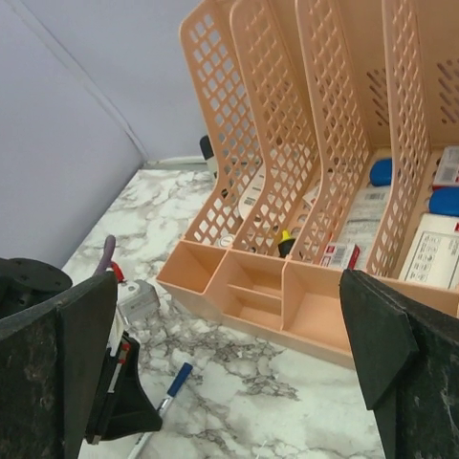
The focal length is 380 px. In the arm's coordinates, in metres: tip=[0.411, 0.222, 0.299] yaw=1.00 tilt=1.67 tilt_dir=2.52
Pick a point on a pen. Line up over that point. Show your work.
Pen: pixel (187, 367)
Going straight down, the gripper lands: below the image
Error right in the image ≈ -0.185 m
Error up in the image ≈ 0.120 m
Image right, in the arm's axes = (cos(yaw), sin(yaw)) = (cos(1.00), sin(1.00)) = (0.540, 0.841)
Image up, in the arm's axes = (-sin(yaw), cos(yaw)) = (-0.841, 0.540)
Move = error right × image right + error up × image up = -0.185 × (0.540, 0.841) + 0.120 × (-0.841, 0.540) = (-0.201, -0.091) m
Target = tip + move = (0.411, 0.222) + (-0.201, -0.091) = (0.210, 0.131) m
Length of the move = √((-0.201)² + (-0.091)²) = 0.221 m
Lined up before moving (within 0.02 m)? 0.221 ≥ 0.02, so no
